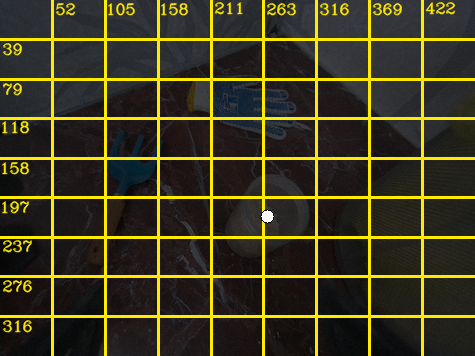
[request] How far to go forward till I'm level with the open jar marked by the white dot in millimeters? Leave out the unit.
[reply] 110
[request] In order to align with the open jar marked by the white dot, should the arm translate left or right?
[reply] right
